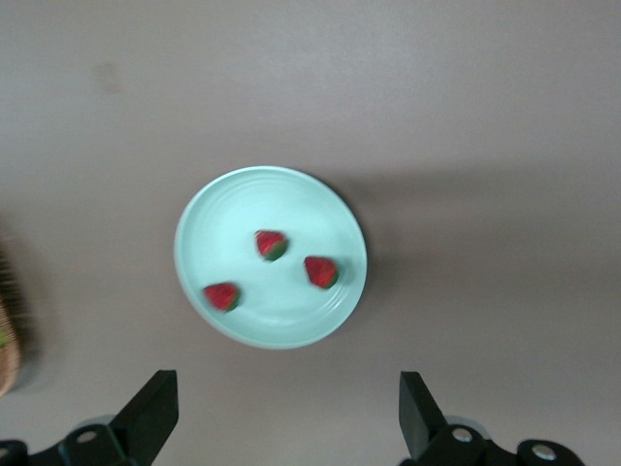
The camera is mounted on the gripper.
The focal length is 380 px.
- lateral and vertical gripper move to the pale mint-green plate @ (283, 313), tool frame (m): 0.02 to the left; 0.04 down
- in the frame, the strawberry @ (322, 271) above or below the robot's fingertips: above
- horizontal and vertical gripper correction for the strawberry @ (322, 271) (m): 0.02 to the right; 0.01 up
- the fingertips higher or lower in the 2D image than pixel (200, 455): higher
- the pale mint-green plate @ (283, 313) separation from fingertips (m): 0.26
